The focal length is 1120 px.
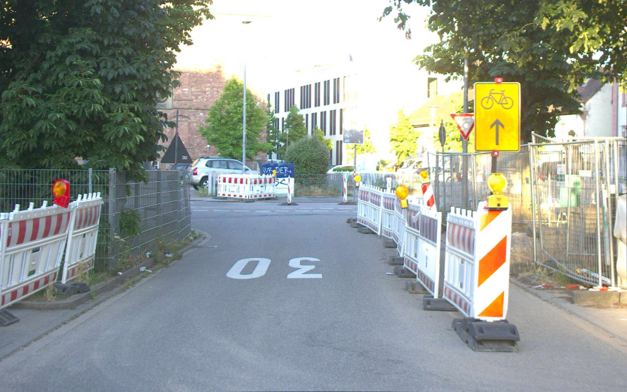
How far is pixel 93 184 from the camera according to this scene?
1556 centimetres

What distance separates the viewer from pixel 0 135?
1633 cm

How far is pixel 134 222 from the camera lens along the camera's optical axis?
642 inches

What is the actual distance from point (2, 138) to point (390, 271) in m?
6.10

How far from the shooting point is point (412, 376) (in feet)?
27.9

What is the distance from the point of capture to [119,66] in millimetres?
16048

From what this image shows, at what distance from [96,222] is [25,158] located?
2.49m

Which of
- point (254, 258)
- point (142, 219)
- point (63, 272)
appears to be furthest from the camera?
point (254, 258)

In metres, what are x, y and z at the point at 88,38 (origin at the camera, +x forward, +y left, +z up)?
(15.68, 3.13, 2.13)

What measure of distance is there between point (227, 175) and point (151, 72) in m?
39.8

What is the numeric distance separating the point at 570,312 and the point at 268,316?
143 inches

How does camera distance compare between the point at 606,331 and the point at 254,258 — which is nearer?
the point at 606,331

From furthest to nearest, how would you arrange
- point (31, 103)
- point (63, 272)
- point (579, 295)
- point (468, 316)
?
point (31, 103), point (579, 295), point (63, 272), point (468, 316)

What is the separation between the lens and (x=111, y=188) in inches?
612

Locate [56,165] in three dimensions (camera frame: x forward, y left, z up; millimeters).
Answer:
(16030, 3652, 372)

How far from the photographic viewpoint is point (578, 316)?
1261cm

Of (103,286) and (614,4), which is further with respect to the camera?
(614,4)

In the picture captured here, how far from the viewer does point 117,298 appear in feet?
45.4

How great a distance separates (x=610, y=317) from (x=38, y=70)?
30.8 ft

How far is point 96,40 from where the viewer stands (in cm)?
1600

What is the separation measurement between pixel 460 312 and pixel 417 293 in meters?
1.94

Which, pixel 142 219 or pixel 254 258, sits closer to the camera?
pixel 142 219

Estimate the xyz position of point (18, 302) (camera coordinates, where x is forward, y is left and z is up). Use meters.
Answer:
(11.55, 3.02, -1.13)
